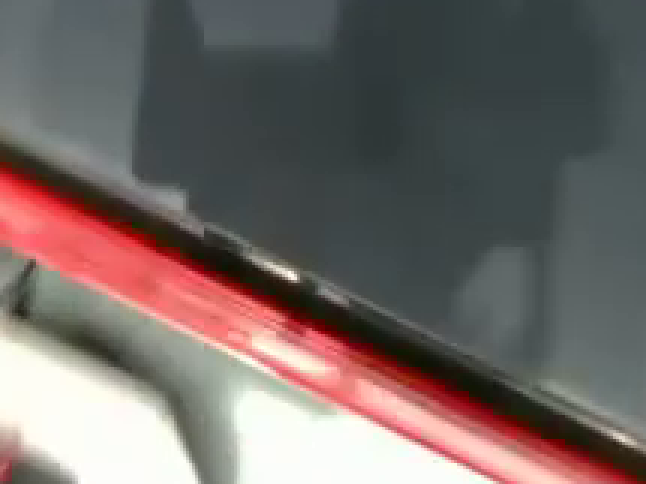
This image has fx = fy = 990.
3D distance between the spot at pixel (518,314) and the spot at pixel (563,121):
5 cm.
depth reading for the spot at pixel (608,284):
25 cm.
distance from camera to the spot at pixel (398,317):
25 cm.
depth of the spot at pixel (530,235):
25 cm.
